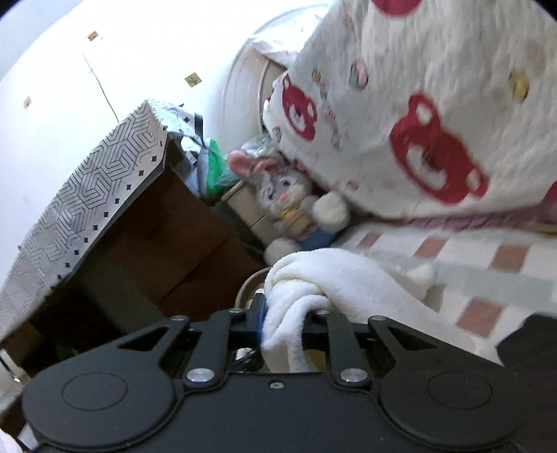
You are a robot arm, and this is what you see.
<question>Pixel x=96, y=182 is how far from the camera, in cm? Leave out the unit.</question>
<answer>58.6</answer>
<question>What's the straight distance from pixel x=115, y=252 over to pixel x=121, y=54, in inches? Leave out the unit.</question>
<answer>49.8</answer>
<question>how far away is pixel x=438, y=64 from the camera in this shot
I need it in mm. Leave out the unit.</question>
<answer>288</answer>
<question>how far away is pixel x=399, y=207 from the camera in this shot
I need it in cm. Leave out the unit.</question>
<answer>66.3</answer>
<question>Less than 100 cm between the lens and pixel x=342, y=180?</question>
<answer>Yes.</answer>
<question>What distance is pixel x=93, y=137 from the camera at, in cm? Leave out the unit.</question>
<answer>109.1</answer>
